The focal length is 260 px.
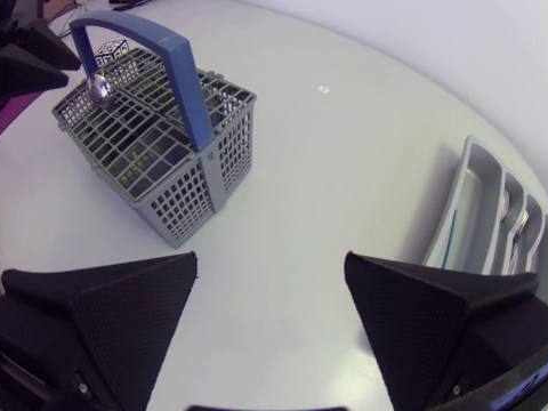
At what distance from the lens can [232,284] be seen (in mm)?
264

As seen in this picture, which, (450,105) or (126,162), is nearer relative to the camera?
(126,162)

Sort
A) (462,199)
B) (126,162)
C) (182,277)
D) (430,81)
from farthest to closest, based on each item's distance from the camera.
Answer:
(430,81) > (462,199) > (126,162) > (182,277)

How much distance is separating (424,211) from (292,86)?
0.978 ft

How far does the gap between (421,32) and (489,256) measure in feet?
1.65

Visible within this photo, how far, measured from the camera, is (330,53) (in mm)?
488

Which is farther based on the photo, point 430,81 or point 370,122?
point 430,81

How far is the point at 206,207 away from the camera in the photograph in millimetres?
267

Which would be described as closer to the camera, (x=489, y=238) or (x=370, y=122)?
(x=489, y=238)

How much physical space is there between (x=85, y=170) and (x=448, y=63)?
2.496 feet

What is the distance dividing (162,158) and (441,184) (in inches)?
15.01

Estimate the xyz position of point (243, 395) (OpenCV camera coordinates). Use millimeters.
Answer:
(-30, 193, 210)

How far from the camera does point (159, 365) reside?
69mm

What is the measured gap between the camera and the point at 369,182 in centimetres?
33.5

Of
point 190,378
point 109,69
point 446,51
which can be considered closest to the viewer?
point 190,378

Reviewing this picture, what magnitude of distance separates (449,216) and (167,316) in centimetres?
30.7

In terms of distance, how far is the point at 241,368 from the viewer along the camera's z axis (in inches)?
8.81

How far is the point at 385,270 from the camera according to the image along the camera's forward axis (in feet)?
0.24

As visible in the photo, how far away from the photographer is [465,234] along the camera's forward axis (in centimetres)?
30.6

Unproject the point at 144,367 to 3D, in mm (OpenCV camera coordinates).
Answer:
(-39, 49, 60)

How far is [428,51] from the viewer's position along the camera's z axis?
1.487 feet

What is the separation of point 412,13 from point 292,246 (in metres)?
0.57

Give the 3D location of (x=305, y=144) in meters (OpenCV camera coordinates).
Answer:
(0.044, -0.086, 0.358)
